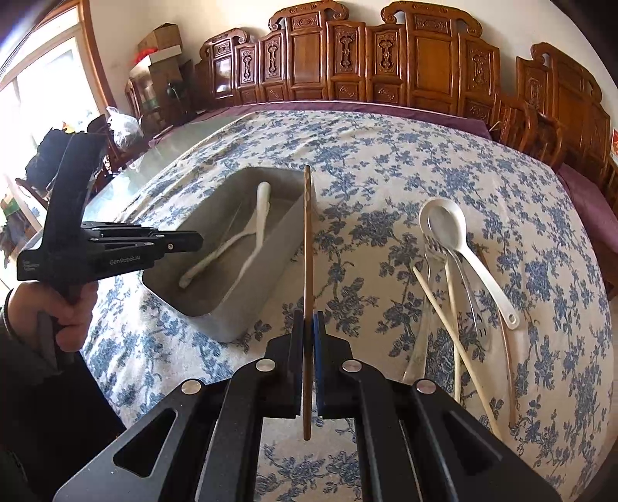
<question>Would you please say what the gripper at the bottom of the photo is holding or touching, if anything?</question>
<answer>It is holding a thin brown wooden stick that looks like a chopstick.</answer>
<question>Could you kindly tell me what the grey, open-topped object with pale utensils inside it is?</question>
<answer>A grey tray or bin</answer>
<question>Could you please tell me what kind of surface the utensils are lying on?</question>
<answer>They are on a table covered with a white cloth with a blue floral pattern.</answer>
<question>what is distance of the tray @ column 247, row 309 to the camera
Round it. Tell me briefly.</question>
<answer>8 inches.</answer>
